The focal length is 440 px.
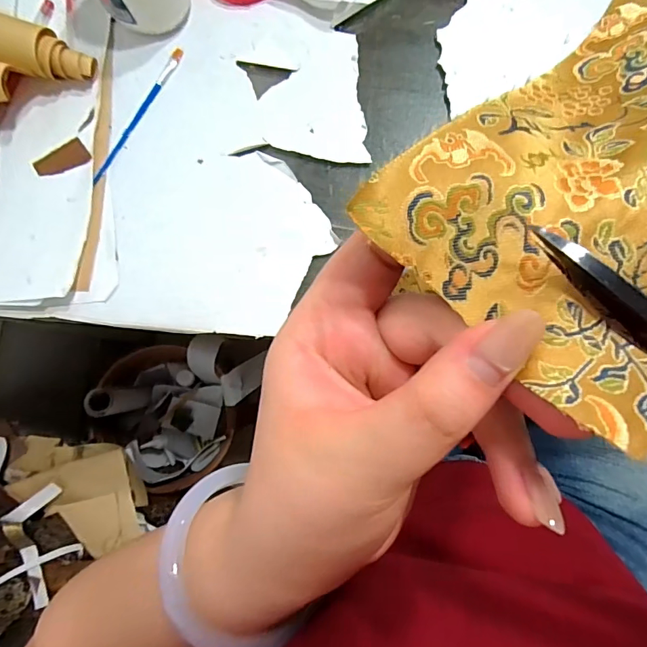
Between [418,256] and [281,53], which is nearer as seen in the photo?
[418,256]

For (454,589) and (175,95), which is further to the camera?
(175,95)

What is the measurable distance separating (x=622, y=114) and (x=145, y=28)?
426 mm

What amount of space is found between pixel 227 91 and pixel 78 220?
0.17m

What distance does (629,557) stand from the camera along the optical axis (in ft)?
1.42

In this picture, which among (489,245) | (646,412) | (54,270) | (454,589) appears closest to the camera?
(646,412)

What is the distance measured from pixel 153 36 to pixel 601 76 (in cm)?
41.9

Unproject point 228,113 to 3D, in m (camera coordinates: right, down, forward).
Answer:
(-0.081, -0.190, 0.412)

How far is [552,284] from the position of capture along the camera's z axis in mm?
105

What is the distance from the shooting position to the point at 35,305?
391 mm

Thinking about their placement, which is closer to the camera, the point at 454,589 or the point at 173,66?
the point at 454,589

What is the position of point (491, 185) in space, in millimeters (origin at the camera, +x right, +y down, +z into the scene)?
(46, -37, 113)

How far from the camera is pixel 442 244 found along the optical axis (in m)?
0.12

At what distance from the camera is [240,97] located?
16.24 inches

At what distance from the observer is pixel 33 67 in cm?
40.0

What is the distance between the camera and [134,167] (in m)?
0.41

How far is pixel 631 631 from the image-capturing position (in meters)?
0.18

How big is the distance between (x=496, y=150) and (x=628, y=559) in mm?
520

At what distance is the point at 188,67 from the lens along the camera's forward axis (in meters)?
0.42

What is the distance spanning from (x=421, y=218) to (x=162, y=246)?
1.067 ft

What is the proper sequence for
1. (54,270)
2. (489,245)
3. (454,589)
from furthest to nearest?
(54,270)
(454,589)
(489,245)

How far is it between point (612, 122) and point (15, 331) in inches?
34.07

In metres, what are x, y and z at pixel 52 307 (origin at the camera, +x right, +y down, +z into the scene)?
(-0.218, -0.013, 0.398)
